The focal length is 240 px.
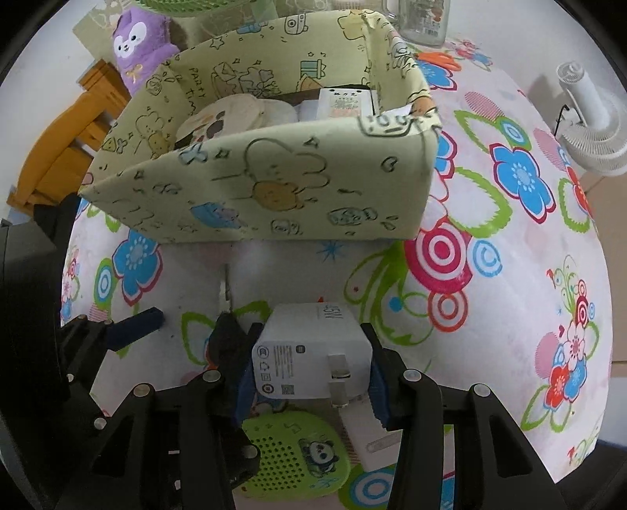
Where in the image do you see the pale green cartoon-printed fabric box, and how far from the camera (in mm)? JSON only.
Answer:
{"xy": [255, 188], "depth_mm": 94}

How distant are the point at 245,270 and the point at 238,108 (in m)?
0.12

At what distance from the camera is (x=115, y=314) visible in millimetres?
182

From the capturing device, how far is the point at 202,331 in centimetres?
16.2

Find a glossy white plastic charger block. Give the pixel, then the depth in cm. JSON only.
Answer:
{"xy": [314, 349], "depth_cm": 8.9}

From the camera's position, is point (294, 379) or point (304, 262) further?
point (304, 262)

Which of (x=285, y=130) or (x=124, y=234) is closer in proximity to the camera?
(x=285, y=130)

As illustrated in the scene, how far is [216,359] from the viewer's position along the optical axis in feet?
0.49

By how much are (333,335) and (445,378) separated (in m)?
0.10

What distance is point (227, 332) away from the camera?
154 mm

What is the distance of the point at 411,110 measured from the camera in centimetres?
7.1

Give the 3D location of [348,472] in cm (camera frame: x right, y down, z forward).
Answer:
(2.4, 13.3, 11.4)

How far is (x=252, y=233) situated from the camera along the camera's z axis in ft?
0.48

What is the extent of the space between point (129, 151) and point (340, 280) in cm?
18.4

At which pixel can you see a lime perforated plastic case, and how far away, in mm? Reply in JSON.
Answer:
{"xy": [292, 455], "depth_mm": 122}

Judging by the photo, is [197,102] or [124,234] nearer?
[197,102]

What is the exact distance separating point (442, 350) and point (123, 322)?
219mm

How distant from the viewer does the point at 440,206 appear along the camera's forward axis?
0.15 m

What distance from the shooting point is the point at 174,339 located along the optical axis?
0.540 ft

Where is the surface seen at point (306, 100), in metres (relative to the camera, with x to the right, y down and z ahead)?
(-0.005, -0.161, 0.192)
